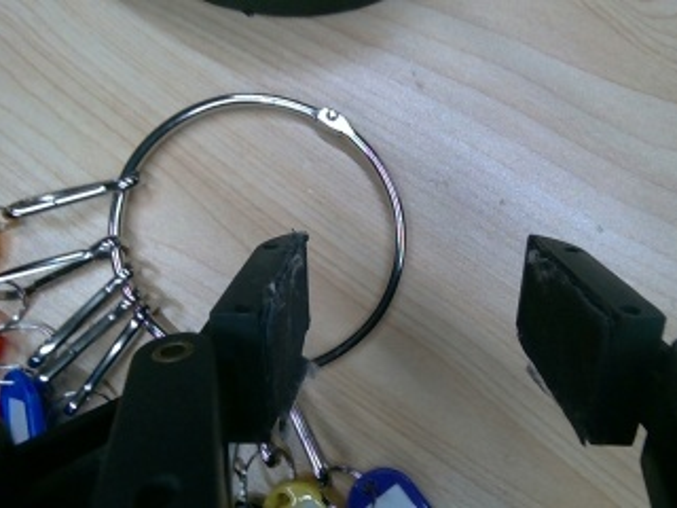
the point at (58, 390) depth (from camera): 13.8 centimeters
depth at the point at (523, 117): 14.5 centimeters
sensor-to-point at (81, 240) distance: 14.5 centimeters
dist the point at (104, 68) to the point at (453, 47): 11.2 centimeters
